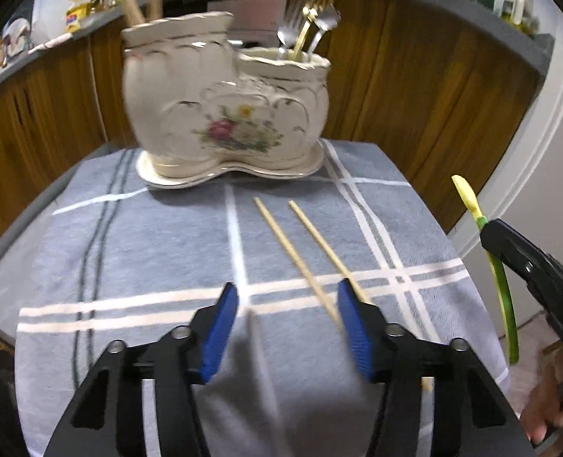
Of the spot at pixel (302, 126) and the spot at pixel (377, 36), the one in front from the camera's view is the spot at pixel (302, 126).
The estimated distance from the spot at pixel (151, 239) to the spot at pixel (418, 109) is 16 inches.
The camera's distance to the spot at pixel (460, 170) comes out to 12 inches.
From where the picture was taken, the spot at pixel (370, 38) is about 10 inches away.
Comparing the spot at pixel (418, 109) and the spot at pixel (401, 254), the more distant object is the spot at pixel (418, 109).
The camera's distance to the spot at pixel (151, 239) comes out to 6 inches.
